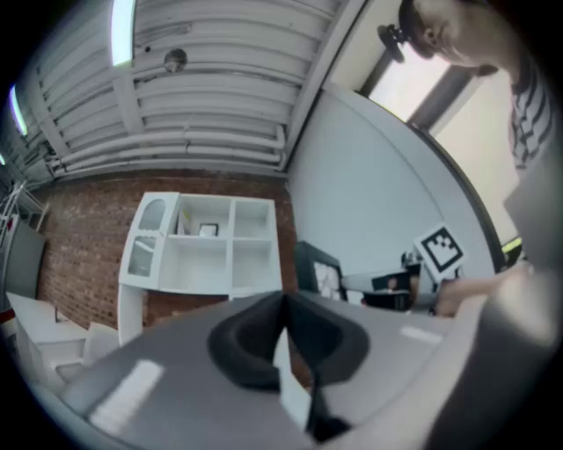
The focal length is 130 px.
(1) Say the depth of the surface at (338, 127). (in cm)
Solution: Approximately 76.8 centimeters
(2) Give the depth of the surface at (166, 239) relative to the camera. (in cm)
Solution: Approximately 63.9 centimeters
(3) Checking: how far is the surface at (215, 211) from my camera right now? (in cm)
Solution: Approximately 99.6 centimeters
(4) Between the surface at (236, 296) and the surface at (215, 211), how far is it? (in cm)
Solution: Approximately 67.5 centimeters
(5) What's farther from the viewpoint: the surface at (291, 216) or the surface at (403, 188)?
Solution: The surface at (291, 216)
